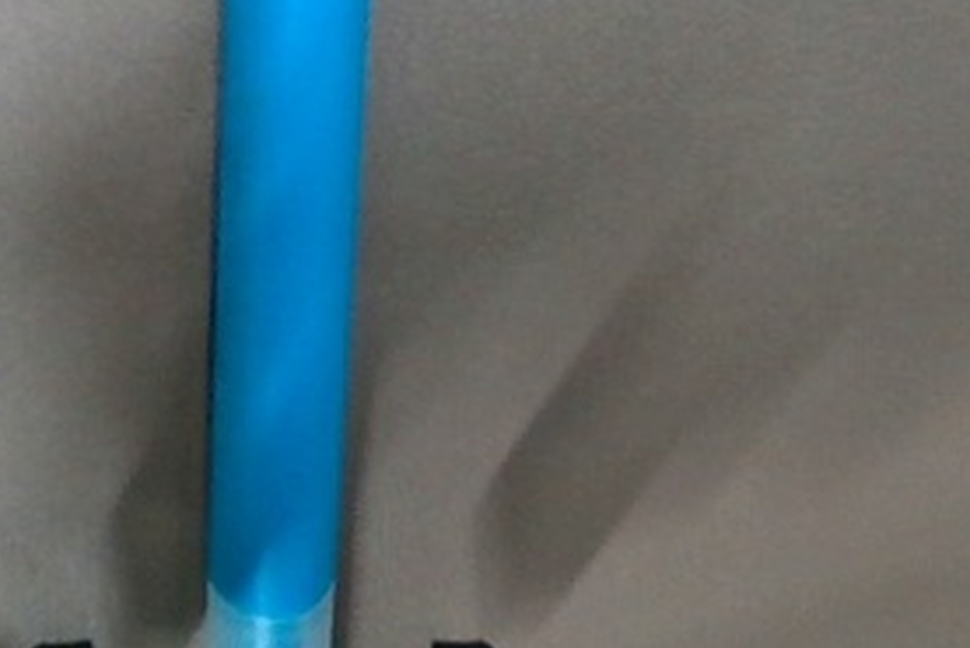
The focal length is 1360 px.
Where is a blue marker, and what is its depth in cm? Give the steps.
Position in the image: (292, 373)
Edge pixels: (213, 291), (356, 296)
Size in pixels = sqrt((356 - 213)^2 + (296 - 291)^2) = 143 px
Real size ≈ 1.6 cm
Distance from the camera = focal length * real size / size in pixels = 1360 * 1.6 / 143 = 15.2 cm
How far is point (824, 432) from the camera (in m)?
0.17
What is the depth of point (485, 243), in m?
0.16
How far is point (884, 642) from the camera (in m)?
0.18
